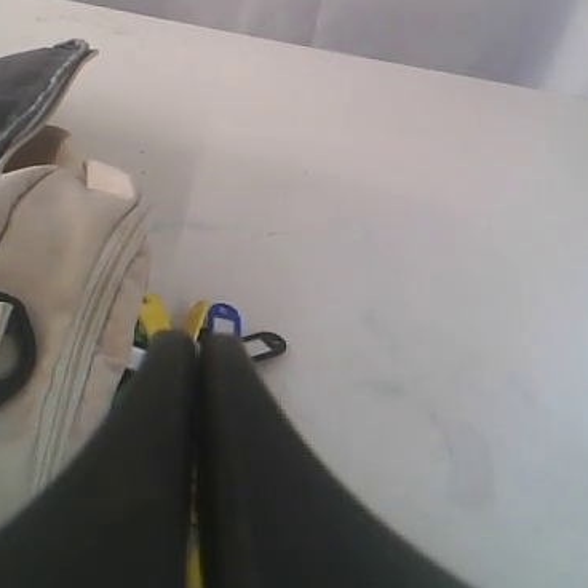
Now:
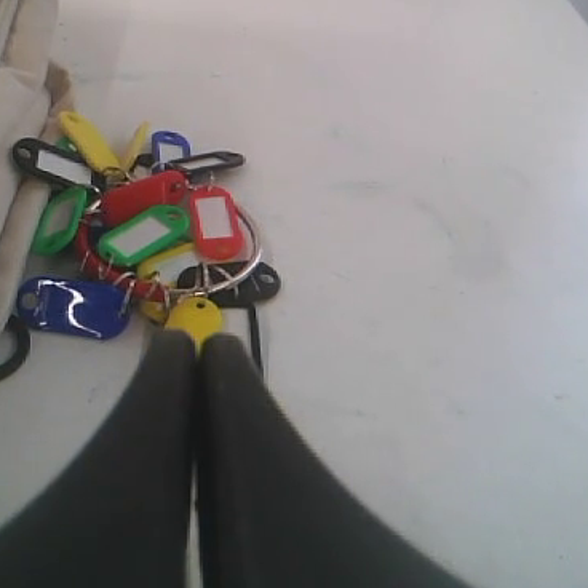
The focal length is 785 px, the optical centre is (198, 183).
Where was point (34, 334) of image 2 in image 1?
hidden
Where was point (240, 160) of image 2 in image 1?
[282, 347]
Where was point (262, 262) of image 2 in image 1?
hidden
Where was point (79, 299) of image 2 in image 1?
hidden
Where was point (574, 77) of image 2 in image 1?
out of view
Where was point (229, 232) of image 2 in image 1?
hidden
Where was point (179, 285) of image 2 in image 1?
hidden
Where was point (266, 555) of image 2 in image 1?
on the gripper
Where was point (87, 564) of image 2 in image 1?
on the gripper
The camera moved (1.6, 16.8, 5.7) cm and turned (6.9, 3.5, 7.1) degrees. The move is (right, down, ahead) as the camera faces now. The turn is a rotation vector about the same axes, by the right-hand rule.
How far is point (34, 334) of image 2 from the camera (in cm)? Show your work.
Same point in image 1: hidden, so can't triangulate
Depth by eye: about 32.7 cm
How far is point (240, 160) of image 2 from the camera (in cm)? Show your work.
Same point in image 1: (282, 347)
Lens distortion: small
Corrected for the turn = (282, 347) rotated by (-6.9, -3.5, -7.1) degrees = (262, 438)
Parallax in y = 438 - 160 = 278 px
Pixels from centre = 438 - 183 = 255 px
Depth = (focal length * move down - pixels from centre * move ahead) / parallax = (785 * 16.8 - 255 * 5.7) / 278 = (13188 - 1453.5) / 278 = 11734.5 / 278 = 42.2 cm
